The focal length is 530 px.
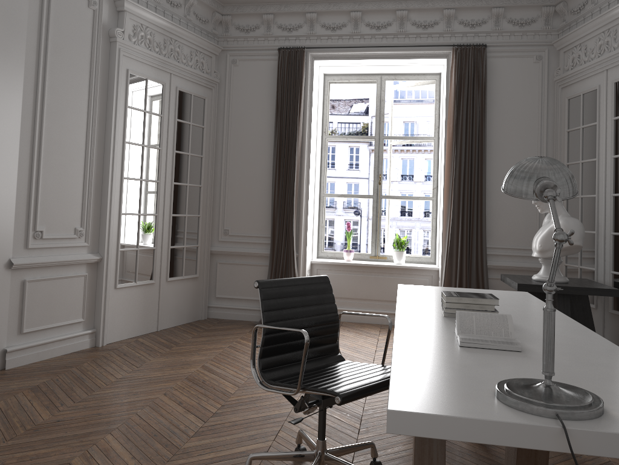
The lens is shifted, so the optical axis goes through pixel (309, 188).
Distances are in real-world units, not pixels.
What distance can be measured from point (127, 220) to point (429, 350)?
3734mm

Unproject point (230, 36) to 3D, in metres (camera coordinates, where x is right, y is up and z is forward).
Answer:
(-0.93, 1.79, 6.28)

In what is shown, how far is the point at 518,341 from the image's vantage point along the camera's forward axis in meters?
2.03

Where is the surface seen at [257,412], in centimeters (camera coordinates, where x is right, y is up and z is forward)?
(-32, -138, 331)

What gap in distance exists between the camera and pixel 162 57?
211 inches

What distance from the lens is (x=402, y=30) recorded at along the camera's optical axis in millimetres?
5922

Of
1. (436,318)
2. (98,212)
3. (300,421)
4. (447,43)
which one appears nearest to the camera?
(300,421)

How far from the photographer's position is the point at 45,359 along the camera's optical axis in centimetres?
425

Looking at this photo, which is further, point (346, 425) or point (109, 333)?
point (109, 333)

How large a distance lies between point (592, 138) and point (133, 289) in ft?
14.9

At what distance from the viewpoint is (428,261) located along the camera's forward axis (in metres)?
6.44

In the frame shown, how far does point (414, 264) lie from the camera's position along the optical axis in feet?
20.9

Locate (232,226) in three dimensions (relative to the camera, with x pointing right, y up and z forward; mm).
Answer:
(-895, -430, 6206)

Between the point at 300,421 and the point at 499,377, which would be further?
the point at 300,421

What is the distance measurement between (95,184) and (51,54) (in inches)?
45.0

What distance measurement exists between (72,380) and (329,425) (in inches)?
74.6

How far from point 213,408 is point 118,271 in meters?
2.05

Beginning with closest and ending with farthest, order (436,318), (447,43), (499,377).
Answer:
1. (499,377)
2. (436,318)
3. (447,43)

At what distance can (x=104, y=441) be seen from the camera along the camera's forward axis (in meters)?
2.81

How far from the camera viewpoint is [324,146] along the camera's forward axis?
22.1ft

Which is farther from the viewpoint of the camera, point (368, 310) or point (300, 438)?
point (368, 310)

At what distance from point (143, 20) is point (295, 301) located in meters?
3.69

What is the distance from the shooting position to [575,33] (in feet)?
17.1
